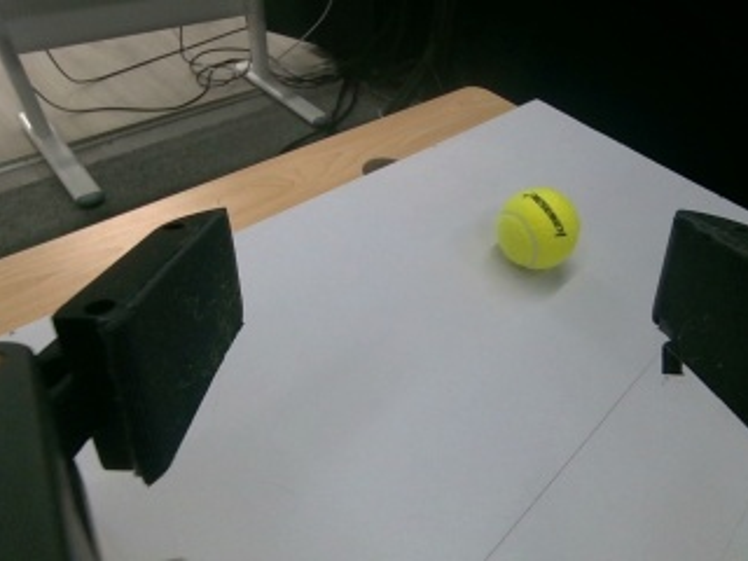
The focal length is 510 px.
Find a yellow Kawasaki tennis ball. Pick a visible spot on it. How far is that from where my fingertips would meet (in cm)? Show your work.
Where the fingertips would meet: at (437, 258), depth ~ 10.8 cm
Yellow Kawasaki tennis ball: at (538, 223), depth ~ 38.6 cm
Ahead = object depth - fingertip depth = 38.6 - 10.8 = 27.8 cm
Right of the fingertips ~ 8.9 cm
Down from the fingertips ~ -3.9 cm
Total distance = sqrt(ahead**2 + right**2 + down**2) = sqrt(27.8**2 + 8.9**2 + (-3.9)**2) = 29.4 cm
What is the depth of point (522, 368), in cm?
35.5
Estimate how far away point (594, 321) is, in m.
0.398
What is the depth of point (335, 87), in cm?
207.2
